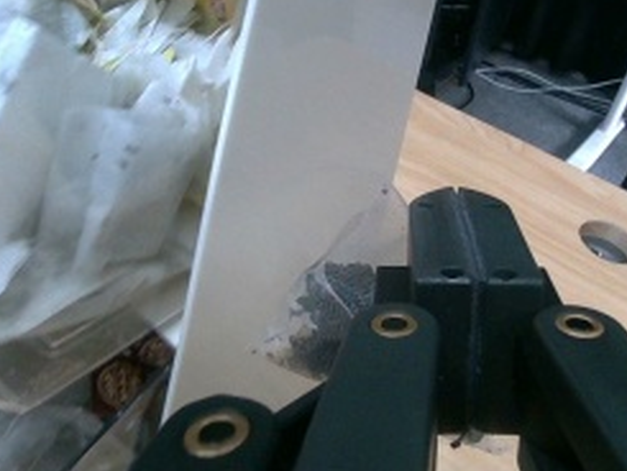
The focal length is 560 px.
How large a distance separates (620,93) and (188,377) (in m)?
1.87

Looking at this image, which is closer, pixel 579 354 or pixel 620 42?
pixel 579 354

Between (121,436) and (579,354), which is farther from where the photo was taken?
(121,436)

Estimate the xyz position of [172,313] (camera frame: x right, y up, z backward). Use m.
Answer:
(-0.038, -0.021, -0.162)

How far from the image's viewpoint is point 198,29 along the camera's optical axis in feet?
0.66

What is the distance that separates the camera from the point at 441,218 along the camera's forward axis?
0.10m

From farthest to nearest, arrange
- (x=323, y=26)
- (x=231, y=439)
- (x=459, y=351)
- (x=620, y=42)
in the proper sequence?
(x=620, y=42)
(x=323, y=26)
(x=459, y=351)
(x=231, y=439)

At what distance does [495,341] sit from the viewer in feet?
0.26

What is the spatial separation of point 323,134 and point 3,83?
7.6 centimetres

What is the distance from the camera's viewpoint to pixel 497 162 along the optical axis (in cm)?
47.8

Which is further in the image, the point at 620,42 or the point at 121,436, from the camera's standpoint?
the point at 620,42

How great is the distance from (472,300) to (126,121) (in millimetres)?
78

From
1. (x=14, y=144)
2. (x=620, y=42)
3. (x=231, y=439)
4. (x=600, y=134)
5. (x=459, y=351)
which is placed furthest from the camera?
(x=620, y=42)

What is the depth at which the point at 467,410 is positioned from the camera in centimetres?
8.2

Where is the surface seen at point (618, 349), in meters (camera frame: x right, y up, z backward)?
(0.037, -0.014, -0.064)

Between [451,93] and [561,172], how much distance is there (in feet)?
4.85

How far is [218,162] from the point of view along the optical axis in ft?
0.42

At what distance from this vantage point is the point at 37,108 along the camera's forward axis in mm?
106

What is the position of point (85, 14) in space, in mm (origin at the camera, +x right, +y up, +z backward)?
(-74, 73, -192)

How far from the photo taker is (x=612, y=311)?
0.35 m

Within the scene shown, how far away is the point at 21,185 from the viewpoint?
11.3 centimetres

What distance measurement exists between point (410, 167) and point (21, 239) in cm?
36.9

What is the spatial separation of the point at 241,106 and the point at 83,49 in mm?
94
